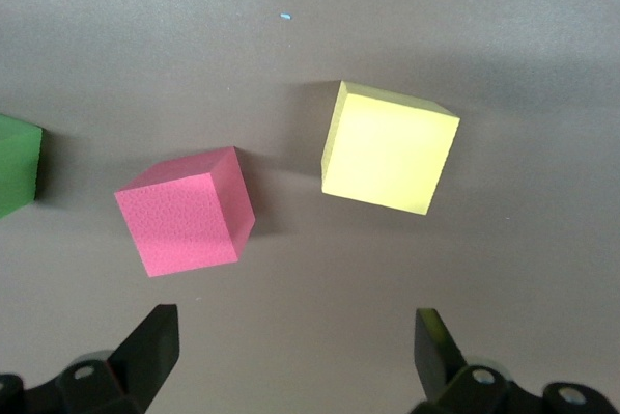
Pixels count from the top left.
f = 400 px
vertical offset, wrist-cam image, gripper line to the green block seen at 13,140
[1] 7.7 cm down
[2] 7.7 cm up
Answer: [2]
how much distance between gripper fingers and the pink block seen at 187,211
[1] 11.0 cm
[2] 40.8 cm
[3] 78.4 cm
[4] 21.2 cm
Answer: [1]
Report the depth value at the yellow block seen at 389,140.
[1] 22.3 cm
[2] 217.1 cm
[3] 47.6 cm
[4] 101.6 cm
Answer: [1]
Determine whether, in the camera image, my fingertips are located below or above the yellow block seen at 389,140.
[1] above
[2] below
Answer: [2]
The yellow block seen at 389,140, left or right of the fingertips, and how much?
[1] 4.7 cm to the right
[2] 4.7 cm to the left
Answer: [1]
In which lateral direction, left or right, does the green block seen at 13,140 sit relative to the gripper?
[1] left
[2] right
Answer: [1]
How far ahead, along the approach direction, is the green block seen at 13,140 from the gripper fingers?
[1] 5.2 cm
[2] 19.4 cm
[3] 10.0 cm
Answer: [3]
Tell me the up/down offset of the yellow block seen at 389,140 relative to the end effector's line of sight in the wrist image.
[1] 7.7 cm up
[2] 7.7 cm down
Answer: [1]
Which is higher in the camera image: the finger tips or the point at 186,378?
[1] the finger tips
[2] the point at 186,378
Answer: [1]
